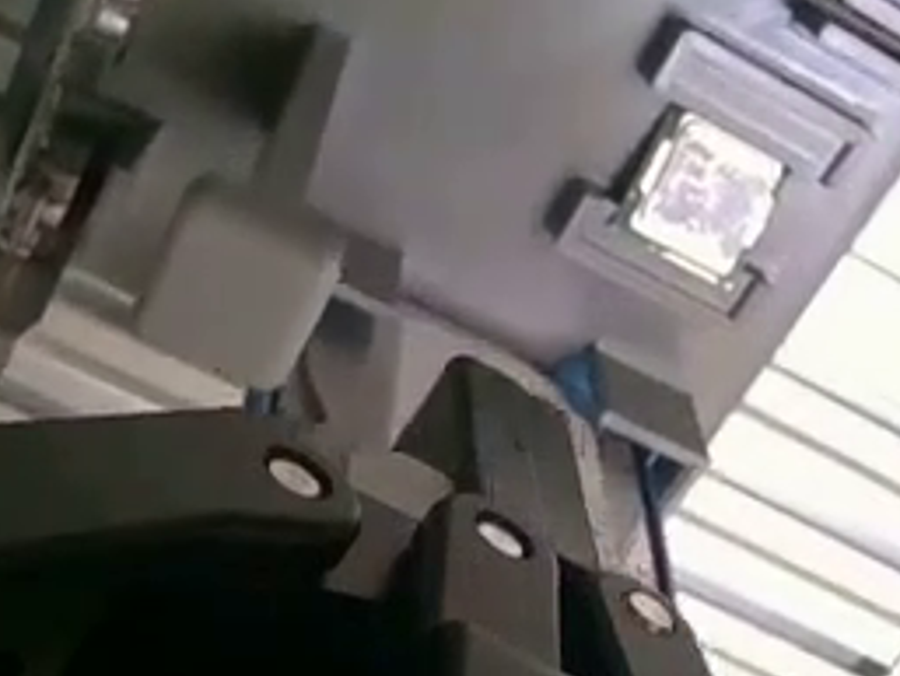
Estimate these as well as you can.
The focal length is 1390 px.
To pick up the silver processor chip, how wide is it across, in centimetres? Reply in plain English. Edge to edge, the silver processor chip spans 3.6 cm.
